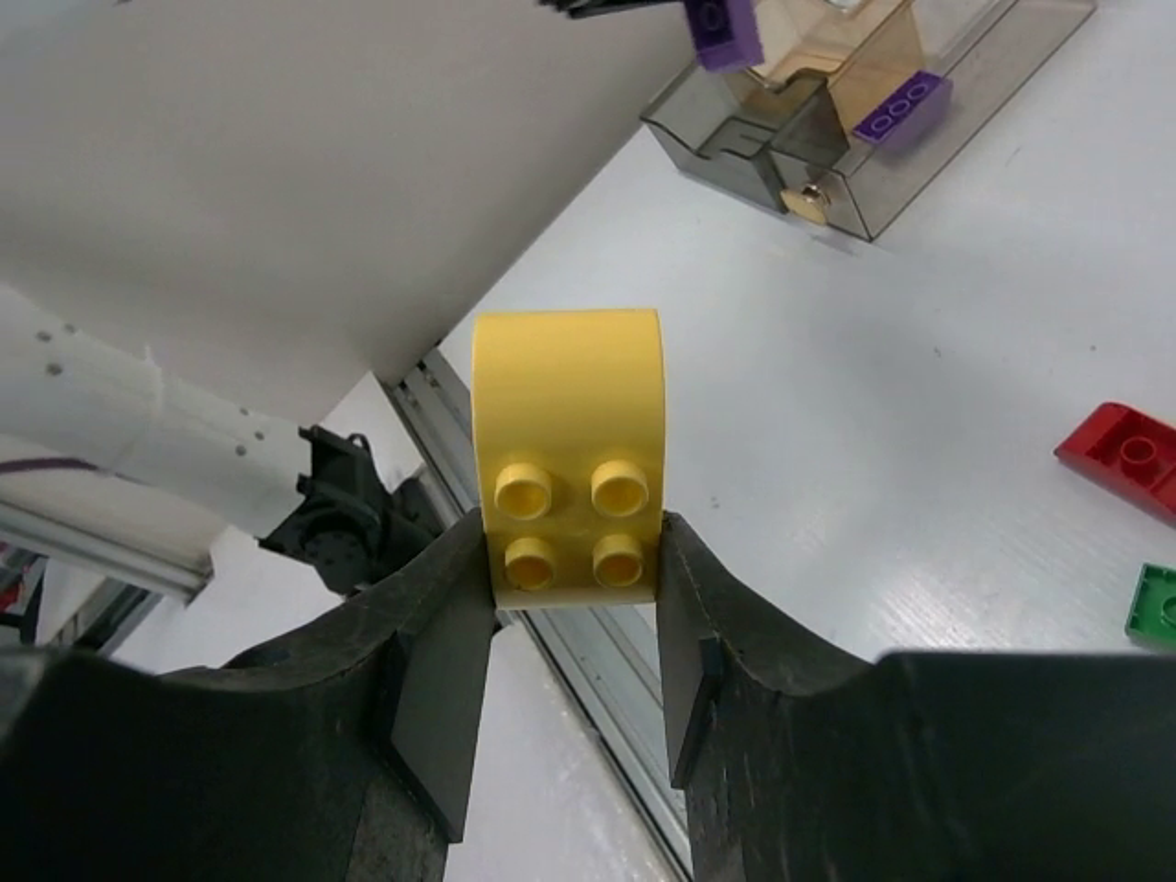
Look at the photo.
Q1. With x growing to the right, is centre_x minus the purple brick at (912, 111)'s x greater than zero?
[a] no
[b] yes
A1. a

Q2. If the red lego at (1121, 449) were dragged vertically to the bottom of the photo, would the bottom-left quarter contain it?
[a] yes
[b] no
A2. b

Q3. If a robot misplaced the purple brick at (912, 111) onto the red lego at (1121, 449)'s location, which direction in the image fixes it, left or right?
[a] right
[b] left
A3. b

Q4. If they were exactly equal in size, which would fill more of the frame: the purple brick at (912, 111) or the red lego at (1121, 449)?
[a] the purple brick
[b] the red lego
A4. b

